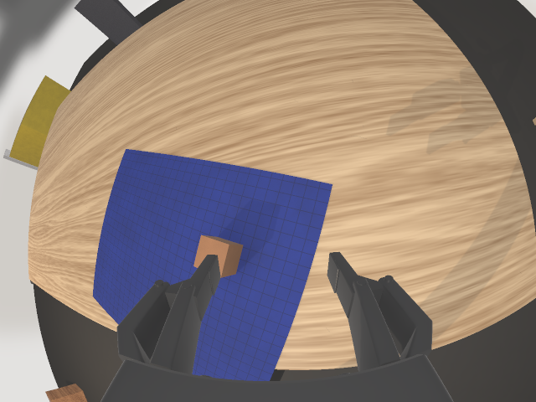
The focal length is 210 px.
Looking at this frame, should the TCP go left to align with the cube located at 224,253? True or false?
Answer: true
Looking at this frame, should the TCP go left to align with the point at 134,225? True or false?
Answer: true
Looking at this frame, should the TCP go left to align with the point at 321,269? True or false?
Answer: false
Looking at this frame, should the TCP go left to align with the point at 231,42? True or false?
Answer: true
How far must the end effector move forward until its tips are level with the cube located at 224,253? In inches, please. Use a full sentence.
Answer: The cube located at 224,253 lies ahead of the gripper tips, along the gripper axis, by 3.1 inches.
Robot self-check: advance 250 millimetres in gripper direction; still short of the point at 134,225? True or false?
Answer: false
